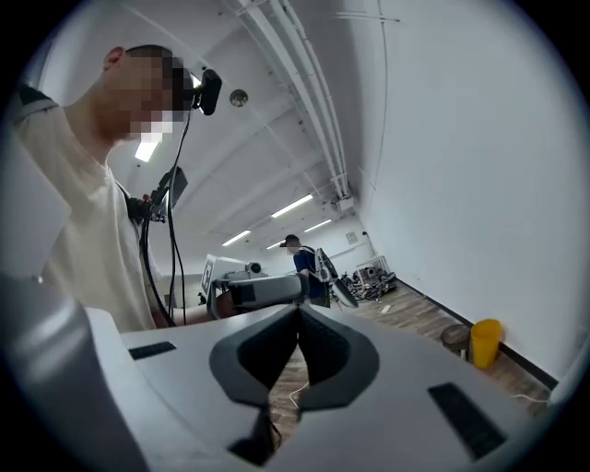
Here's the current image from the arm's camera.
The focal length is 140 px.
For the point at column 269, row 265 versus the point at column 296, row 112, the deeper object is the point at column 269, row 265.
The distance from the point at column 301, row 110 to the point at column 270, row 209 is 3.13 meters.
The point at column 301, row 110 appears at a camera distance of 1.93 meters.
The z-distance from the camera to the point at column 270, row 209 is 4.61 meters.
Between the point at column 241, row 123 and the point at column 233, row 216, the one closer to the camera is the point at column 241, row 123.
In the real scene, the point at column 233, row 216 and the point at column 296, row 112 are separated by 3.41 meters, point to point.
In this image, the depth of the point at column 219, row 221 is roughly 4.30 meters.
